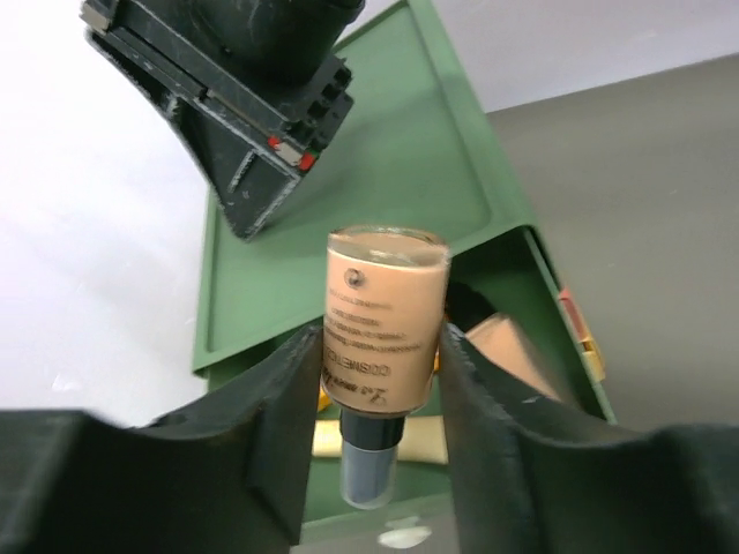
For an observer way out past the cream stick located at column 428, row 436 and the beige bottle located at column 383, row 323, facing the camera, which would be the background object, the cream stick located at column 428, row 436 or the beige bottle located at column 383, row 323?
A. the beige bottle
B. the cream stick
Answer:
A
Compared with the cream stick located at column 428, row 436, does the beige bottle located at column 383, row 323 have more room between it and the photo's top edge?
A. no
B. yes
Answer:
A
